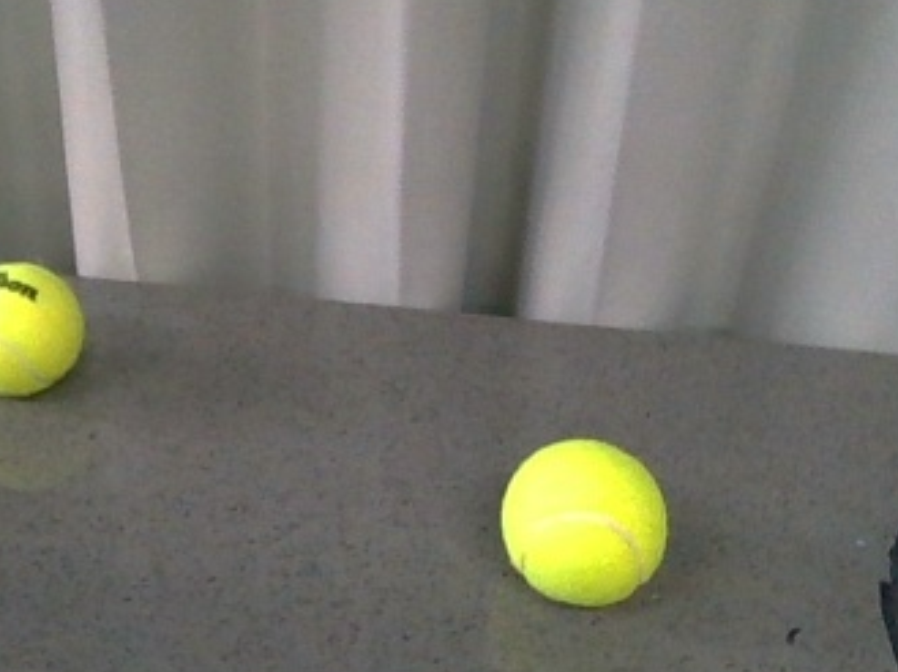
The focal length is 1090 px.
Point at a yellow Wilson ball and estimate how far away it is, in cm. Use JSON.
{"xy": [12, 326], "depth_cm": 54.9}
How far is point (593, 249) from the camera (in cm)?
63.0
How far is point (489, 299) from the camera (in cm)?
69.4
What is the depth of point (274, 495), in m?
0.520
